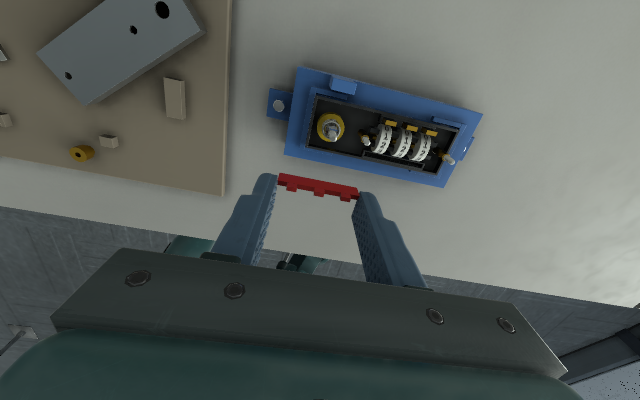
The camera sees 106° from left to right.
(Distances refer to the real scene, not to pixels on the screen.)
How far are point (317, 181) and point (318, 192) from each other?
1.4 centimetres

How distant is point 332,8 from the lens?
18.3 cm

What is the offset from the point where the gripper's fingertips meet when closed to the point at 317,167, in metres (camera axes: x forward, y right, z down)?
(0.095, 0.000, -0.031)

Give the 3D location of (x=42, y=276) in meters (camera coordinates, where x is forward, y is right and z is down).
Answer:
(1.399, -1.587, 0.437)

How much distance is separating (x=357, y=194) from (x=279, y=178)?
0.048 meters

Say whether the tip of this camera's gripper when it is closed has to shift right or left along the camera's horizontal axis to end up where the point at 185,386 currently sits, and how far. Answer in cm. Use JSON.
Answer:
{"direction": "left", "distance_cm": 1.9}

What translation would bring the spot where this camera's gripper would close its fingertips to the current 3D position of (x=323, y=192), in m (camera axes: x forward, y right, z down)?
(-0.011, 0.004, -0.002)

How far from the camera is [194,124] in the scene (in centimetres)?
21.7

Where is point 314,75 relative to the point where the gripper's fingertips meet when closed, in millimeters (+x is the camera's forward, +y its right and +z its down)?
(26, -2, -89)

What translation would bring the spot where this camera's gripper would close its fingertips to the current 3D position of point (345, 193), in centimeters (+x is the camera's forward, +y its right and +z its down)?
(-0.6, 1.8, -0.2)

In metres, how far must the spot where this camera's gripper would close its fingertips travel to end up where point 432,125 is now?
0.111

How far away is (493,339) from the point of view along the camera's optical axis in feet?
0.199

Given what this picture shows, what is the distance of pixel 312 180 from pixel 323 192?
1.5 cm

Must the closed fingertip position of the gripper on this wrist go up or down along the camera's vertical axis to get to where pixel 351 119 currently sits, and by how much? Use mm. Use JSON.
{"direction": "up", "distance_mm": 61}

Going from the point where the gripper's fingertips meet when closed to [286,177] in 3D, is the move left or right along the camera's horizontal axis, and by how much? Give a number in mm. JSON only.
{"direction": "left", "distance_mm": 18}

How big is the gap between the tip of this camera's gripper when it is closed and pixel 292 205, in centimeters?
12.0

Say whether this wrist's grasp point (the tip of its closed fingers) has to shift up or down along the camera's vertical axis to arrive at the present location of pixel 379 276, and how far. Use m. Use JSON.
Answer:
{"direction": "down", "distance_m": 0.033}

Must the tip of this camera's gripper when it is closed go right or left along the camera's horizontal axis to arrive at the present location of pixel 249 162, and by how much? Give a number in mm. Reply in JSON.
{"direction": "left", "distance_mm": 68}

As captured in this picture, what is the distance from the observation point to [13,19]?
17.8 centimetres

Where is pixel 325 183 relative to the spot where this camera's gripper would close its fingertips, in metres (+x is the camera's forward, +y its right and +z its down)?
(0.000, 0.006, -0.008)
